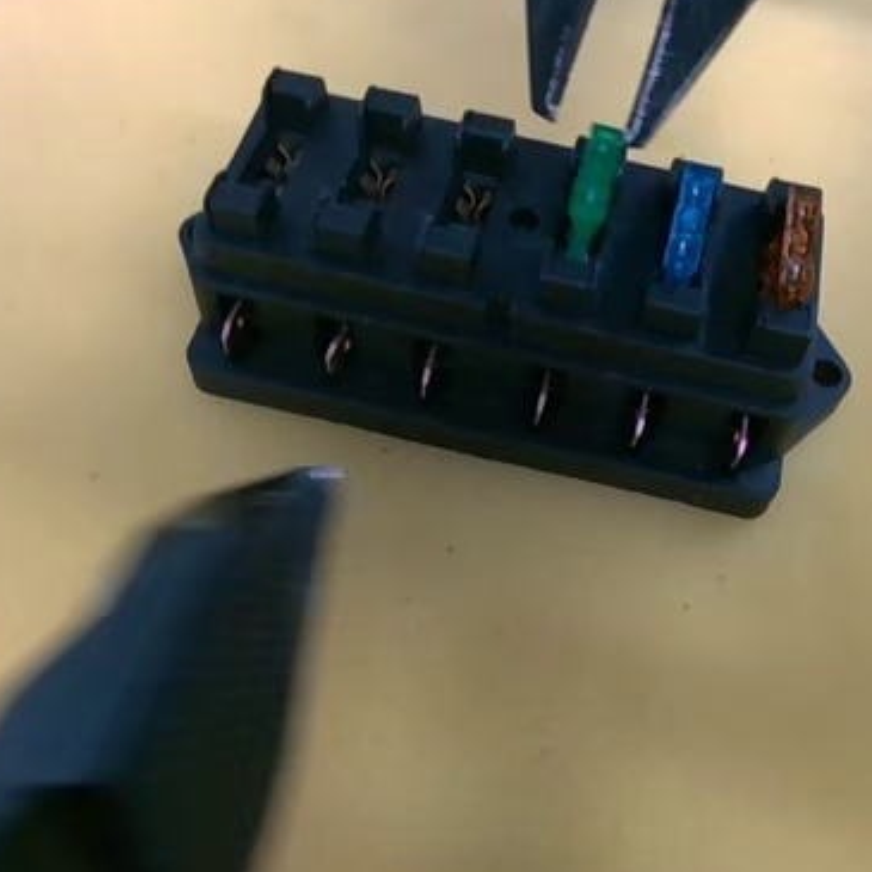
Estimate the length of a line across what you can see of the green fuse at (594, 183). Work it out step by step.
Actual size ~ 2.0 cm
Endpoints: (571, 258), (612, 126)
Apparent size = sqrt((612 - 571)**2 + (258 - 126)**2) = 138 px
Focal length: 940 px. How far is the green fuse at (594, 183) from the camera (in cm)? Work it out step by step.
Depth = focal length * actual size / apparent size = 940 * 2.0 / 138 = 13.6 cm
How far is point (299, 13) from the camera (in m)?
0.198
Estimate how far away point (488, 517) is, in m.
0.144
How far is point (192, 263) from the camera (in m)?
0.136
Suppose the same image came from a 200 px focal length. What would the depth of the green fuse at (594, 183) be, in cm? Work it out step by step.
Depth = focal length * actual size / apparent size = 200 * 2.0 / 138 = 2.9 cm
